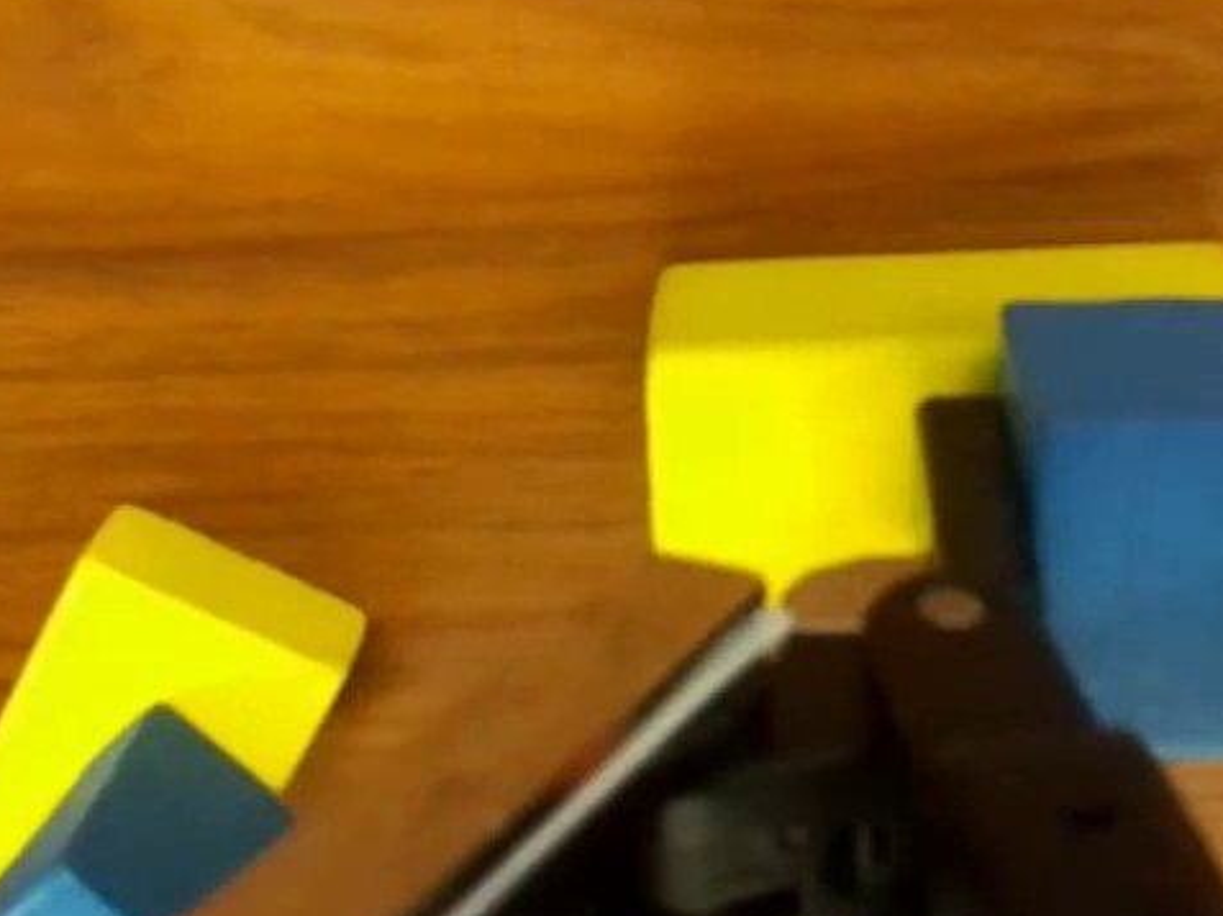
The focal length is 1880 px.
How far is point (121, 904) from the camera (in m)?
0.168
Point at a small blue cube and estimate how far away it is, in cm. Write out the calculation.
Location: (1214, 545)
Edge pixels: (1208, 301), (1208, 760)
Span in the image = 760 - 301 = 459 px
True span ≈ 3.8 cm
Distance from the camera = focal length × true span / span in the image = 1880 × 3.8 / 459 = 15.6 cm
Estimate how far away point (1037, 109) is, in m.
0.191
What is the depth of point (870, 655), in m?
0.124
